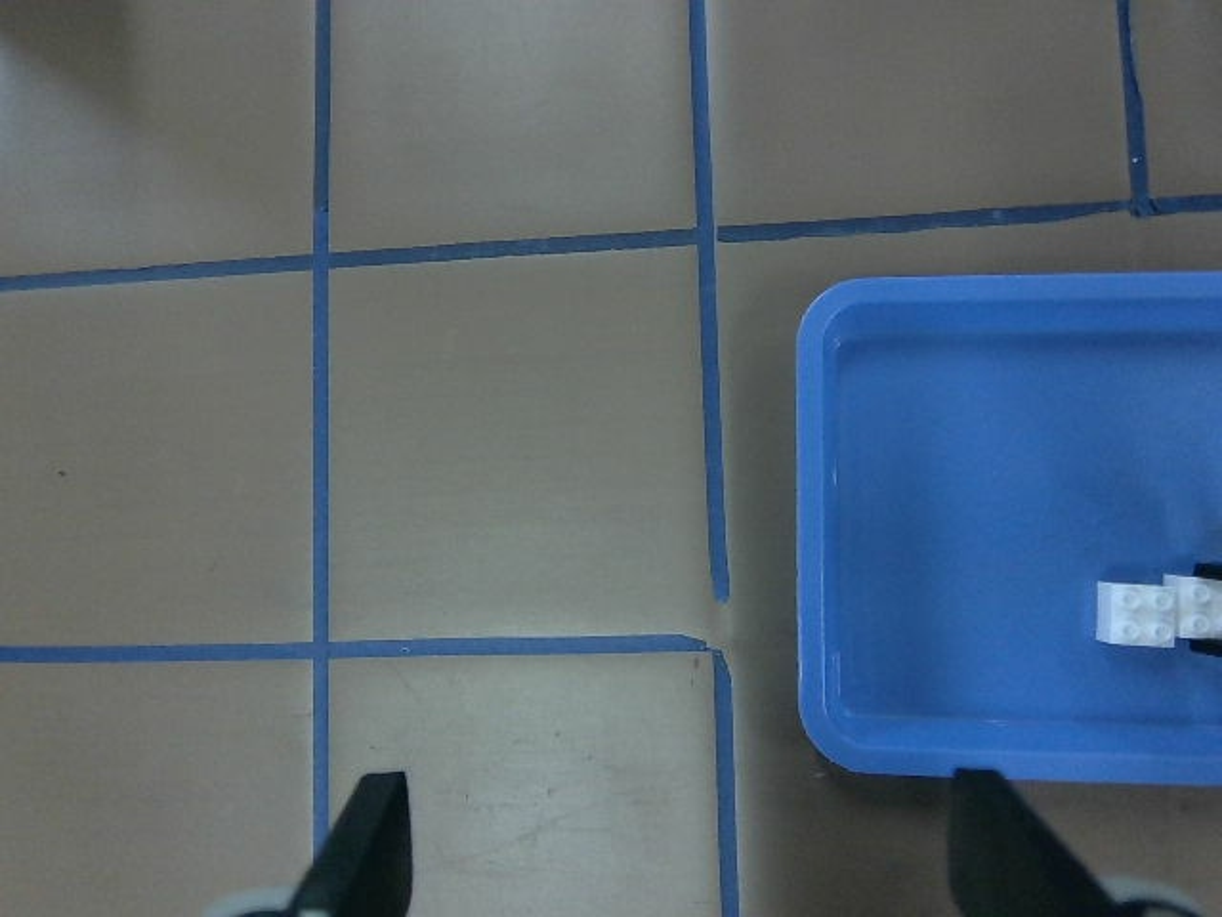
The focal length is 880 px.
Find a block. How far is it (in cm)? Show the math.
Pixel: (1135, 610)
Edge pixels: (1134, 643), (1138, 584)
Apparent size = √((1138 − 1134)² + (643 − 584)²) = 59 px
True size ≈ 3.1 cm
Distance = focal length × true size ÷ apparent size = 880 × 3.1 ÷ 59 = 46.2 cm
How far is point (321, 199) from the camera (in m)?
0.563
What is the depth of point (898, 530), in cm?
50.1
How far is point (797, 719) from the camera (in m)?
0.501
